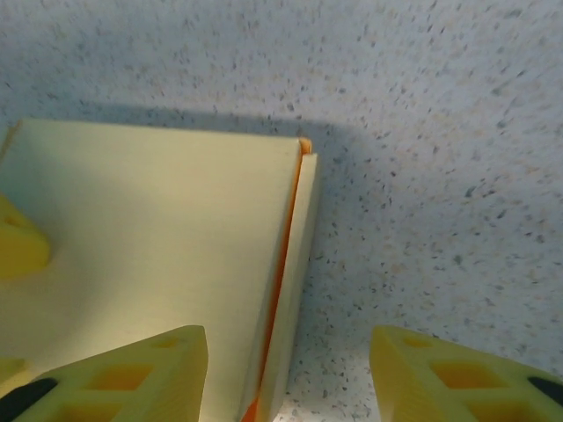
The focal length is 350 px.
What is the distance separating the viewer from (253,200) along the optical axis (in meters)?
0.129

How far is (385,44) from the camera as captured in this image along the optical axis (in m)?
0.182

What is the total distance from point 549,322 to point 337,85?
5.70 inches

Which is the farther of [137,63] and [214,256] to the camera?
[137,63]

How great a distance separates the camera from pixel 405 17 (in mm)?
183

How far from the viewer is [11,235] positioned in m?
0.121

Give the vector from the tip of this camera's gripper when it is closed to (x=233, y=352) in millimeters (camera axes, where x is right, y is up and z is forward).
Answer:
(-18, -11, 21)

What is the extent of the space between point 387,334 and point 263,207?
2.51 inches

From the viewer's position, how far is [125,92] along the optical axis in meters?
0.210

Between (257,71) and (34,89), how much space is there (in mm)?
154

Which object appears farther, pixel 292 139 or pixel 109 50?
pixel 109 50

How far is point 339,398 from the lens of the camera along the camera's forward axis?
0.149 metres

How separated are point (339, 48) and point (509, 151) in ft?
0.329

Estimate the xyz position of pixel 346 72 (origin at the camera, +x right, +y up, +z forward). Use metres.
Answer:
(0.034, 0.076, 0.183)

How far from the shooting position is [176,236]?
13.0cm

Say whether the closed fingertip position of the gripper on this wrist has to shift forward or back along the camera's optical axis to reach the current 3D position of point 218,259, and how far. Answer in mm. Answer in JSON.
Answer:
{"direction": "forward", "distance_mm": 31}

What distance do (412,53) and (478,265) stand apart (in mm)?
112

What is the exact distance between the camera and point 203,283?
12.3cm

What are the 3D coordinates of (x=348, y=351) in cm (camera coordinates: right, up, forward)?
(2.9, -6.1, 15.3)

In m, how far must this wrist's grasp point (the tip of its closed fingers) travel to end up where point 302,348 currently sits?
0.070

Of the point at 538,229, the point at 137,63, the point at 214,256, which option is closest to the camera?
the point at 214,256

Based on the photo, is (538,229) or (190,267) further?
(538,229)

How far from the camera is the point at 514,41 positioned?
0.552 ft

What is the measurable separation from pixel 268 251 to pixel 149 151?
6.8cm

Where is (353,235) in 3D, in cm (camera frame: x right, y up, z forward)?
(3.3, -1.0, 16.4)

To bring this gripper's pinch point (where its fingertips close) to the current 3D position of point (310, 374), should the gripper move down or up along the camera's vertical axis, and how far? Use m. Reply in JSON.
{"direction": "down", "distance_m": 0.037}

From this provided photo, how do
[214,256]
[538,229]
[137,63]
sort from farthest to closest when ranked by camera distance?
1. [137,63]
2. [538,229]
3. [214,256]
